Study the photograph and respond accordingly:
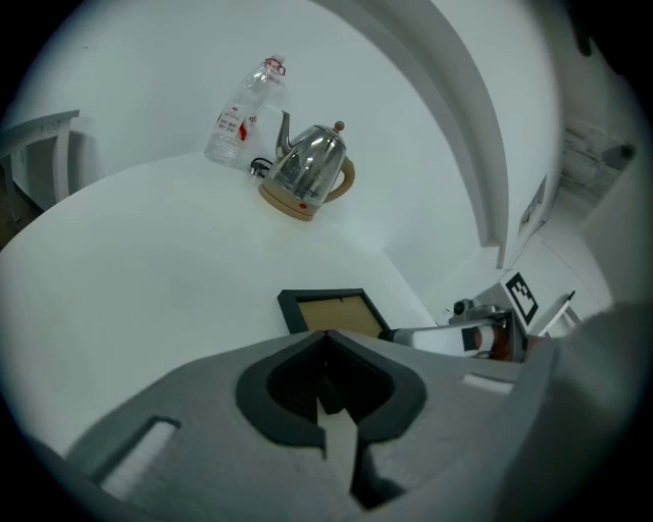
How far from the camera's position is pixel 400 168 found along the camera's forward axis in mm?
498

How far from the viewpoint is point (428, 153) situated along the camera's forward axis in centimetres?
47.3

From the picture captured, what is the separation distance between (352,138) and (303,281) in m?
0.471

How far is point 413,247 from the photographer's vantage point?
790mm

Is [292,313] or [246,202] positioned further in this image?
[246,202]

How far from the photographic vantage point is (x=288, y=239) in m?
0.254

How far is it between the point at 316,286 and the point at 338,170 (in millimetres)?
284

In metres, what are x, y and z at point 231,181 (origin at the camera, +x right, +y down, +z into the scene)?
(-0.199, -0.161, 0.272)

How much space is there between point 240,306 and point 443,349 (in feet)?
0.572

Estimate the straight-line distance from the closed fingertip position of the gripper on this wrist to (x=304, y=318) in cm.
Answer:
4.9

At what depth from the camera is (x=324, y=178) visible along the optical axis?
32.1 centimetres

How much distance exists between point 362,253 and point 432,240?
61.1 centimetres

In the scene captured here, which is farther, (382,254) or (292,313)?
(382,254)

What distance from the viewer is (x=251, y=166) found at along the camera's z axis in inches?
14.72

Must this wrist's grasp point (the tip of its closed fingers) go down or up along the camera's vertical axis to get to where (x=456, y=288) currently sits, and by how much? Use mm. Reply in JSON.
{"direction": "down", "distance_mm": 256}

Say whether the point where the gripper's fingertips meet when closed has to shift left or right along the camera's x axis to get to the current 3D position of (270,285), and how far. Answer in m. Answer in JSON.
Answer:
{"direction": "left", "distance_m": 0.068}

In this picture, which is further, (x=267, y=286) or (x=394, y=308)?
(x=394, y=308)

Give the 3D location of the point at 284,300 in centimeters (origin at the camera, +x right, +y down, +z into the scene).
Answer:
(-4.2, 4.1, 14.8)

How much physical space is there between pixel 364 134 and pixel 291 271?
49.1 centimetres

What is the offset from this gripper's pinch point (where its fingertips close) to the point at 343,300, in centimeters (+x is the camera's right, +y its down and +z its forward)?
(1.5, 0.5, 10.1)

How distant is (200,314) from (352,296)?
19.4 centimetres

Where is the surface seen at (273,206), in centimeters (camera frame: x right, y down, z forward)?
(-11.3, -11.3, 31.1)

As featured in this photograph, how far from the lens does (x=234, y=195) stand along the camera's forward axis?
0.797 feet

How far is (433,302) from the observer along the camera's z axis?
54.29 inches

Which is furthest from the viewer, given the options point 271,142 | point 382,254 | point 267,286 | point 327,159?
point 382,254

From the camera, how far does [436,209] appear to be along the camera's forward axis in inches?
25.97

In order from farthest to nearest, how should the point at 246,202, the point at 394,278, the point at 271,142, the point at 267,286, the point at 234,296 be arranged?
the point at 394,278 → the point at 271,142 → the point at 246,202 → the point at 267,286 → the point at 234,296
